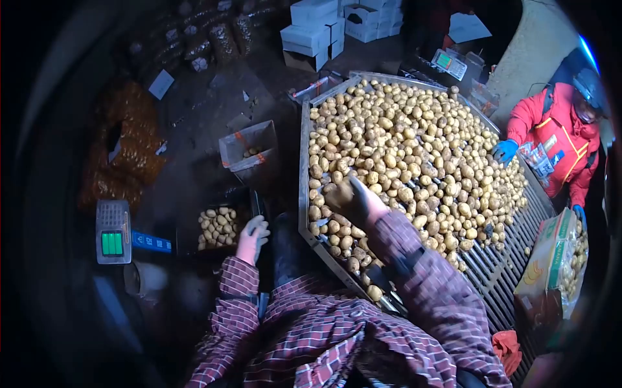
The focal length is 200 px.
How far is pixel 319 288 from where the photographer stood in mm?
500

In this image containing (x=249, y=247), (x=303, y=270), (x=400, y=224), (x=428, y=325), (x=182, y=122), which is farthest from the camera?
(x=182, y=122)

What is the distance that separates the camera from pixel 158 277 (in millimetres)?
1010

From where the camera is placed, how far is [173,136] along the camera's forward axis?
155.2 cm

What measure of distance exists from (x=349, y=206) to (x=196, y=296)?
1.588 meters

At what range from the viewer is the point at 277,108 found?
5.427ft

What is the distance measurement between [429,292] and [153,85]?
2.646 metres

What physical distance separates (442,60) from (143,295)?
272.7 centimetres

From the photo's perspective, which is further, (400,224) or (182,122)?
(182,122)

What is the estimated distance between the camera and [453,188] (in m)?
0.557

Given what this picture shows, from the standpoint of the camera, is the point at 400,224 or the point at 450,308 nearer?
the point at 450,308

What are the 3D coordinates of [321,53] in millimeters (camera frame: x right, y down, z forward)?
(35, -1323, 1604)

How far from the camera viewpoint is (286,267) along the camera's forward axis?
0.527 meters

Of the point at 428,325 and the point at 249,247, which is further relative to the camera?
the point at 249,247

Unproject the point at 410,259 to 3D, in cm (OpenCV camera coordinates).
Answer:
(16.3, 12.2, 30.8)

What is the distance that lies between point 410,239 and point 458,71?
1413mm

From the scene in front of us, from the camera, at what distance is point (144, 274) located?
2.982ft

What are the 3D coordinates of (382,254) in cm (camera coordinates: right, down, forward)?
(12.0, 11.9, 34.0)

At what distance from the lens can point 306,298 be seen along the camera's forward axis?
425 millimetres

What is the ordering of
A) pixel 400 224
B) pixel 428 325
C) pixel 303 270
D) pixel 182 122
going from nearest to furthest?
1. pixel 428 325
2. pixel 400 224
3. pixel 303 270
4. pixel 182 122

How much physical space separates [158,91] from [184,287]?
1.978 meters

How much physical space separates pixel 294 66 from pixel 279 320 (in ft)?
7.021

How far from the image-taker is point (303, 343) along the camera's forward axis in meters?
0.182
